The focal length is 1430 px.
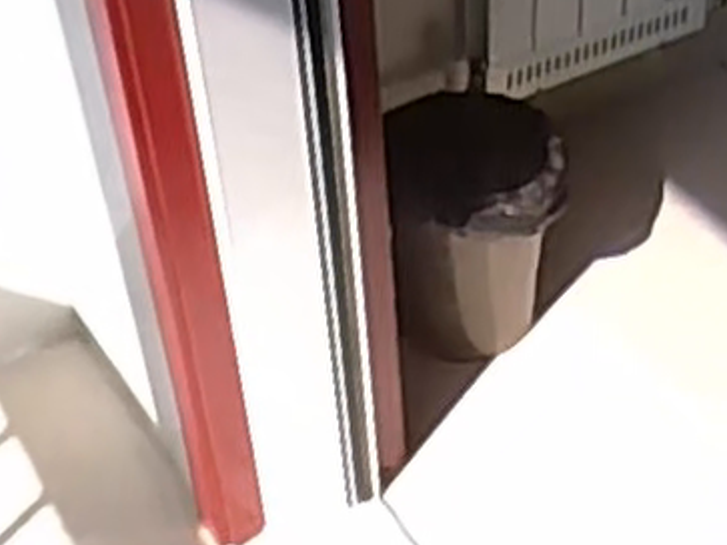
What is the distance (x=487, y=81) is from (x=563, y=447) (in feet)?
1.824

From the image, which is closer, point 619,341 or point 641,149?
point 619,341

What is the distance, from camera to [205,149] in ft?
4.270

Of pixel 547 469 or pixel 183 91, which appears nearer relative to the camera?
pixel 183 91

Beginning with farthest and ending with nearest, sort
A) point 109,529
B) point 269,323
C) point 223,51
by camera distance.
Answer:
1. point 109,529
2. point 269,323
3. point 223,51

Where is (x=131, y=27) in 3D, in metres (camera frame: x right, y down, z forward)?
(-0.192, -0.203, 1.211)

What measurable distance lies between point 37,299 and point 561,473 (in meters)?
0.726

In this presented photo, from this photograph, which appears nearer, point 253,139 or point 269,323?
point 253,139

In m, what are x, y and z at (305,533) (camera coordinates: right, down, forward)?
(-0.069, 0.312, 1.704)

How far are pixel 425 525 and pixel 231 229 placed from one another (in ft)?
1.753

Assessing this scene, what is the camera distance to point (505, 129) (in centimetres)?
184.7

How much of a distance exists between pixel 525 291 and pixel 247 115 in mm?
716

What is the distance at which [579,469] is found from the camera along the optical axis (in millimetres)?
1807

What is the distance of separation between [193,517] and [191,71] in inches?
27.60

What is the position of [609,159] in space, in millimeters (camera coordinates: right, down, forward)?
(389, -179, 2258)

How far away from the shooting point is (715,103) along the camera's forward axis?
236.8 centimetres

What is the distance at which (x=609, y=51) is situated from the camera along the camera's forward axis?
2147 millimetres

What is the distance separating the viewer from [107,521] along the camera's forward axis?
176.1cm

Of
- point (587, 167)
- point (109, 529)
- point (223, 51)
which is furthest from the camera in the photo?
point (587, 167)

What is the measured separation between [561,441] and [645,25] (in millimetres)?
703

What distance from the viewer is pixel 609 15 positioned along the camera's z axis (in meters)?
2.102

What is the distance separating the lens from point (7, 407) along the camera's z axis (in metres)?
1.899

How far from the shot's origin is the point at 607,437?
72.40 inches
